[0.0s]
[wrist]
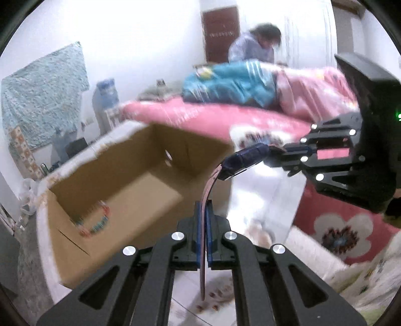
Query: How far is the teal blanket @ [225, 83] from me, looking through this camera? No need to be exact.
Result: 25 inches.
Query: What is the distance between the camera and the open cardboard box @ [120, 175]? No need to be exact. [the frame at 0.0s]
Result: 13 inches.
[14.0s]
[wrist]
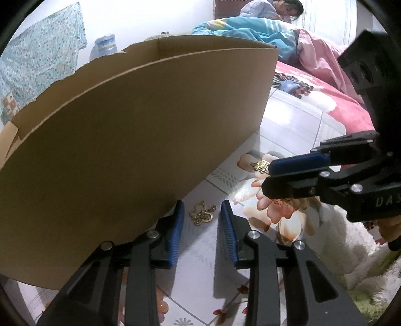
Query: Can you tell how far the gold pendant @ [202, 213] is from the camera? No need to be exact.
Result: 5 inches.
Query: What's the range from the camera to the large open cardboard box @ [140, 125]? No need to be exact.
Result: 2 inches.
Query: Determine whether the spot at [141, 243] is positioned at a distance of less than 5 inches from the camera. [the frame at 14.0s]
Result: Yep.
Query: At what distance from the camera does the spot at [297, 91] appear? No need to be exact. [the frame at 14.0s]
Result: 10 inches.
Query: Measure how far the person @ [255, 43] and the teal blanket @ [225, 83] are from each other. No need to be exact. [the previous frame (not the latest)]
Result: 30 inches.
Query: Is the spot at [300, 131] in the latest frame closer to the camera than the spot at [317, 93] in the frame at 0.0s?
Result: Yep.
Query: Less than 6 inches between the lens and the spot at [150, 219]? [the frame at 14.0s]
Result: Yep.
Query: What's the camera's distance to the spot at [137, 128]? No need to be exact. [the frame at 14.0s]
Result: 2 inches.
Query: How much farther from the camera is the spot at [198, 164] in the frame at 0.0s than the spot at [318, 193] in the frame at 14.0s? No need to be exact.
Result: 10 inches.
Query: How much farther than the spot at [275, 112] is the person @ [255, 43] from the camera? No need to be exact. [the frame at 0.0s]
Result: 12 inches.
